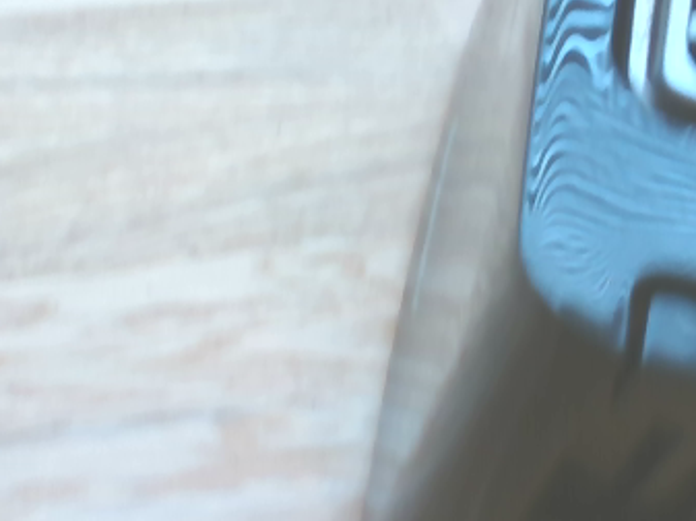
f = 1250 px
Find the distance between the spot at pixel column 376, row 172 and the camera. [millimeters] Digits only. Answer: 403
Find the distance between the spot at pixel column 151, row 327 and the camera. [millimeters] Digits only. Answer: 360
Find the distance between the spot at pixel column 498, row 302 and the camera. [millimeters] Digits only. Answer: 207
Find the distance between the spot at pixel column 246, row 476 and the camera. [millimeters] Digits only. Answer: 342
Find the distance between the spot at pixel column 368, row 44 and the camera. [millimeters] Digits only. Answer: 431
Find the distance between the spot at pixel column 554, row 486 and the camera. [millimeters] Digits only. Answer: 233
